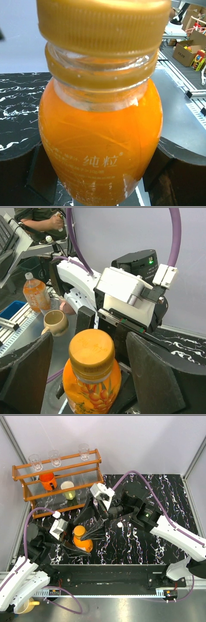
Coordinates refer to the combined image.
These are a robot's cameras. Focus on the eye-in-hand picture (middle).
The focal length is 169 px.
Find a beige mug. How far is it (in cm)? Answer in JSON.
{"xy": [55, 322], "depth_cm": 71.4}
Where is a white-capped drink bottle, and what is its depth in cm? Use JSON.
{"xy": [37, 296], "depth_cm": 76.6}
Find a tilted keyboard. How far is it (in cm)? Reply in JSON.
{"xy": [2, 244], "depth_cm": 55.0}
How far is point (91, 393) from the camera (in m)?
0.155
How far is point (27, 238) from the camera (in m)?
0.489
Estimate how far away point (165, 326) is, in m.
0.715
